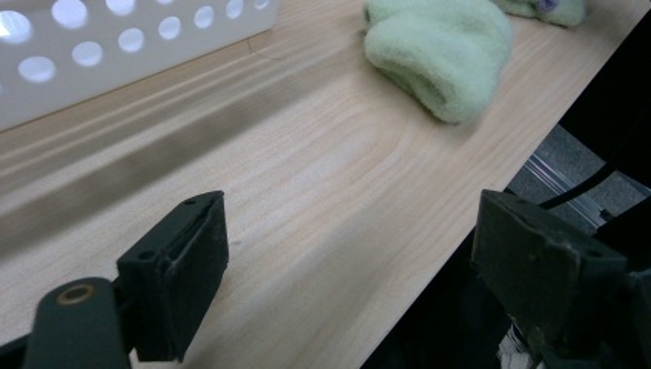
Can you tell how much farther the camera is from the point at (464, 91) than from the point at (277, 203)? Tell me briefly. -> Roughly 2.9 cm.
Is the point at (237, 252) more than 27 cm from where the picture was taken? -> No
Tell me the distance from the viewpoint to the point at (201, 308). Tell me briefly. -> The point at (201, 308) sits about 7.6 cm away.
